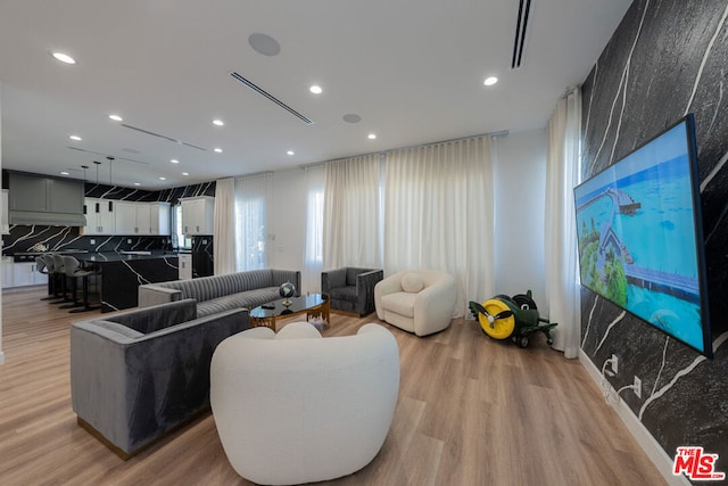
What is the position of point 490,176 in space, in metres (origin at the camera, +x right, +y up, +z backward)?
(1.86, 0.97, -3.74)

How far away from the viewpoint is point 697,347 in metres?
0.99

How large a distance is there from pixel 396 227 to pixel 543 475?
136 inches

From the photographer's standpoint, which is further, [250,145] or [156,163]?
[156,163]

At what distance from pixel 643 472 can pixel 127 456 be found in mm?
2879

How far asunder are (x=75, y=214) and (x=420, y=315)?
878 centimetres

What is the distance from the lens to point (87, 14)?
1707mm

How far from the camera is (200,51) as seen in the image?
205cm

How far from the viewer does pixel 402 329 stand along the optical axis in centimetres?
348

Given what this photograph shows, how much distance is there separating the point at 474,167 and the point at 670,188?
2957 millimetres

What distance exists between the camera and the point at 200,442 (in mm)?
1605

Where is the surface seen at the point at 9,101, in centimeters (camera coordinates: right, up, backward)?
(-390, 155, -281)

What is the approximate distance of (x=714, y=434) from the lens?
42.9 inches

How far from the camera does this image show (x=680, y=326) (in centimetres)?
106

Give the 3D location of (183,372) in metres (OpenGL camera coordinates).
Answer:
(-1.18, -0.85, -1.67)

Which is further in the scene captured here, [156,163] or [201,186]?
[201,186]

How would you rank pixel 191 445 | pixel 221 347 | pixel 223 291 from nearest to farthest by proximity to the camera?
pixel 221 347 → pixel 191 445 → pixel 223 291

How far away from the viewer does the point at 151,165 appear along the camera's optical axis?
17.5ft

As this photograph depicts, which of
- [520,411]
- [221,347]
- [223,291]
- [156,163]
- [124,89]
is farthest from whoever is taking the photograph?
[156,163]

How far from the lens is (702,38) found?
117cm

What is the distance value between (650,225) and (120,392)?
286cm

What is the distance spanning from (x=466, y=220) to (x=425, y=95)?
194cm
